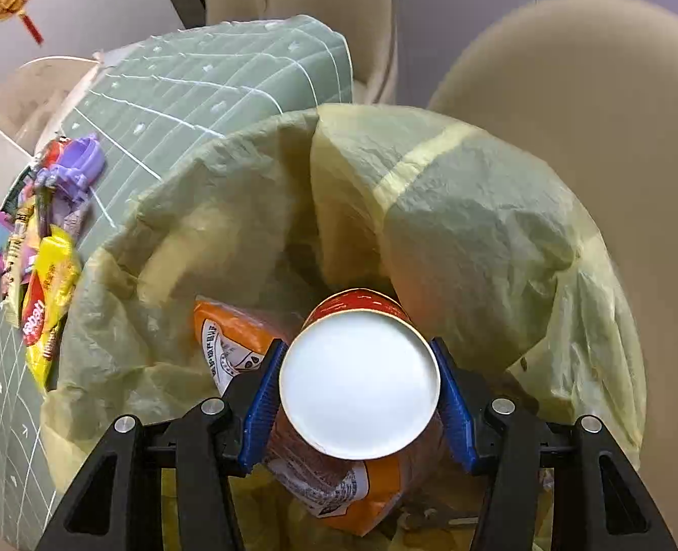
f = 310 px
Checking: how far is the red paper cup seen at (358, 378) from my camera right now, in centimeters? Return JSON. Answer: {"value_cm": 9.1}
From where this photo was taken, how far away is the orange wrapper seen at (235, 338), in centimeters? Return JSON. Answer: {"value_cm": 11.4}
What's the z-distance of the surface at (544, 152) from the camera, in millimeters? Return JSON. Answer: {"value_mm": 116}
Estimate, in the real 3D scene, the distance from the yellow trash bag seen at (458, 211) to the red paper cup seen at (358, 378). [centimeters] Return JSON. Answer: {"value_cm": 6.7}
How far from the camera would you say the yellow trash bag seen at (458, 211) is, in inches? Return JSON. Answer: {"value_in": 4.1}
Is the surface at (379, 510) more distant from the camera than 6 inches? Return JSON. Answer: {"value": false}
